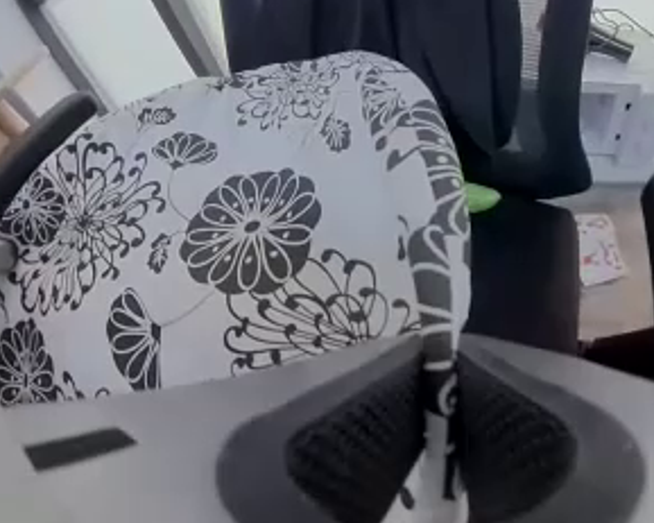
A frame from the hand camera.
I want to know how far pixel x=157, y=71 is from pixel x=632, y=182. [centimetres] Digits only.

153.8

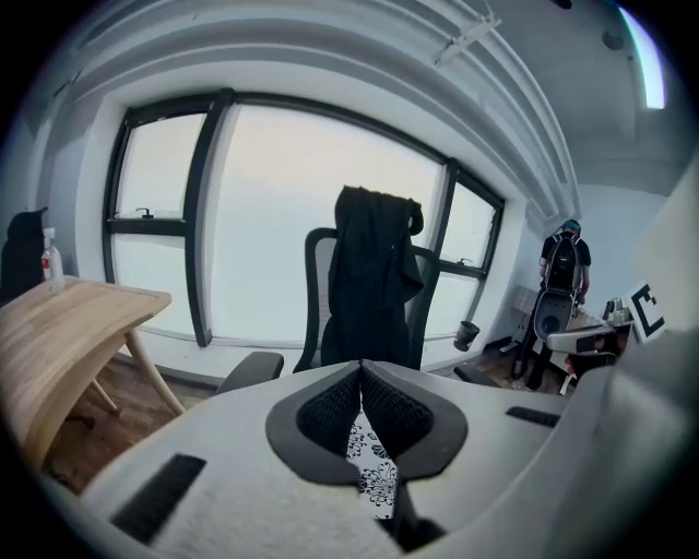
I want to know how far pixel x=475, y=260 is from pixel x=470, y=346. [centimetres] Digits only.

87.0

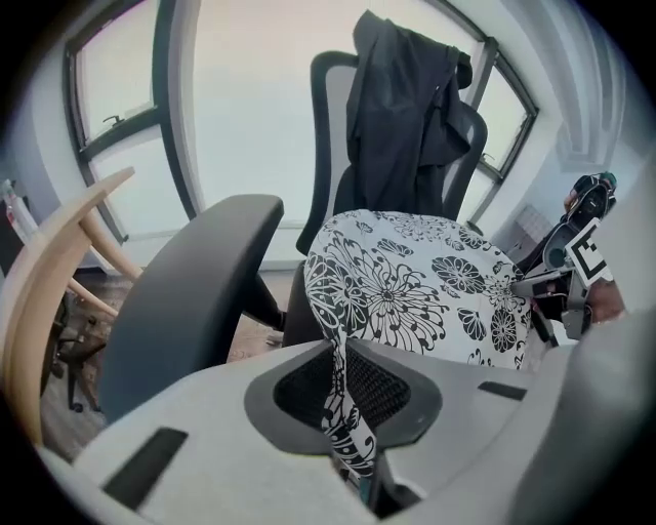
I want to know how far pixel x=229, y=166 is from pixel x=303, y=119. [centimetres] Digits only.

43.1

